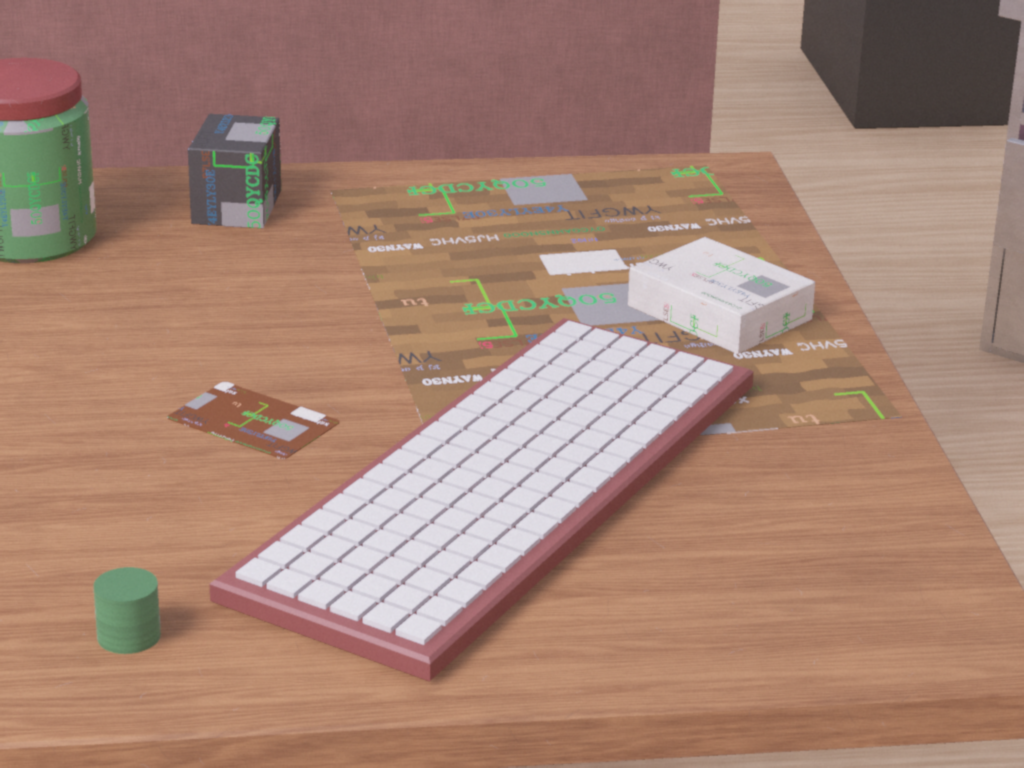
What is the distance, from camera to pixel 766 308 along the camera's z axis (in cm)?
142.1

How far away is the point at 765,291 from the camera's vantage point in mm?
1434

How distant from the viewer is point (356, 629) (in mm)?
1117

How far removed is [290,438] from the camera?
1.311 metres

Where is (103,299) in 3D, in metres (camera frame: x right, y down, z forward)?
(-0.259, -0.054, 1.468)

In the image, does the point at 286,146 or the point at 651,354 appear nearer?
the point at 651,354

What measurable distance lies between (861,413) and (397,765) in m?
0.406

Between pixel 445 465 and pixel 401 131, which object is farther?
pixel 401 131

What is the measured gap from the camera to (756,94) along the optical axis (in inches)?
151.12

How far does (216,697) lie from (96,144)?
92.7 centimetres

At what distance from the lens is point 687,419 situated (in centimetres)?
131.3

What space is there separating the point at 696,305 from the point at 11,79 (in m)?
0.464

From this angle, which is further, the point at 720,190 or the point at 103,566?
the point at 720,190

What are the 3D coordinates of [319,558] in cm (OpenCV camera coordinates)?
(-9.7, 8.8, 116.8)

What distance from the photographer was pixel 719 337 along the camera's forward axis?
4.670 ft

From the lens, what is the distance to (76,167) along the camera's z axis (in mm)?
1499

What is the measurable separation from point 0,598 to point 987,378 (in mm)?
1987
